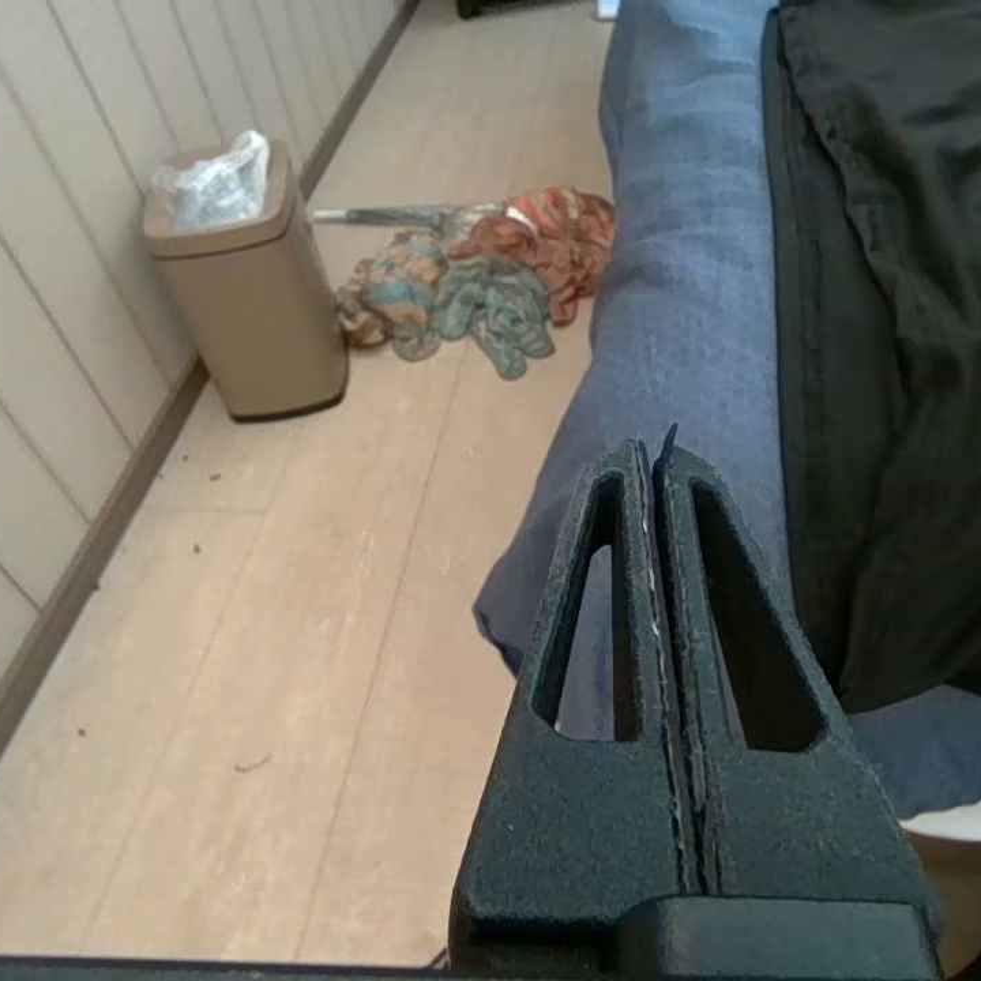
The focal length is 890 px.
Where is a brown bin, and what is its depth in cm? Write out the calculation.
Pixel: (245, 274)
Opposite edges: (183, 314), (321, 268)
Size in the image = √((321 - 183)² + (314 - 268)²) = 145 px
True size ≈ 19.1 cm
Distance from the camera = focal length × true size / size in the image = 890 × 19.1 / 145 = 117.2 cm
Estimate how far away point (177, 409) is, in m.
1.330
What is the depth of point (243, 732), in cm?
100.1
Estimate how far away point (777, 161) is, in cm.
45.1
